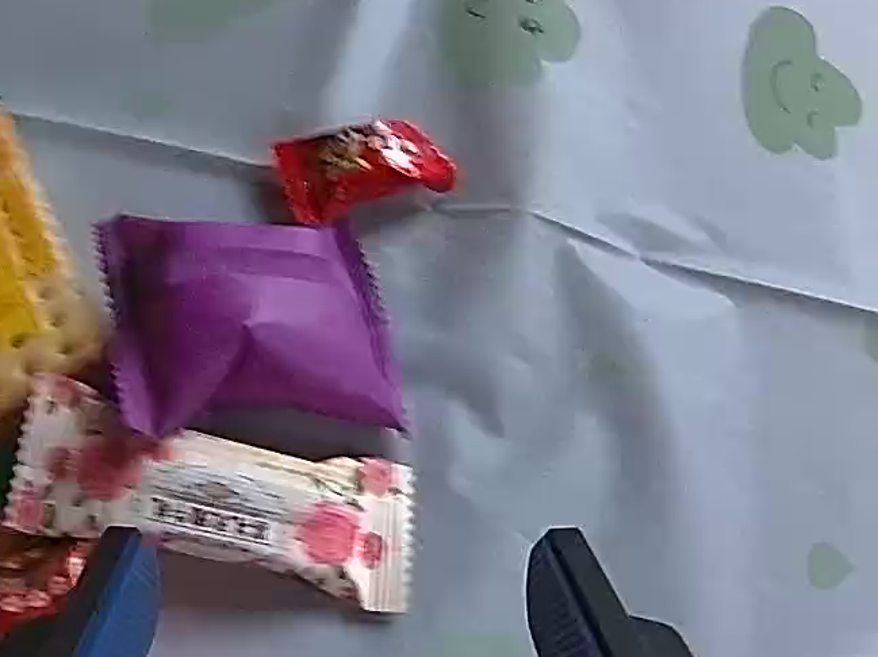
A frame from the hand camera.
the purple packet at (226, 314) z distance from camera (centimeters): 16.3
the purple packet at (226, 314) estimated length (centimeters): 5.8
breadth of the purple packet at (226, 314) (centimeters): 3.8
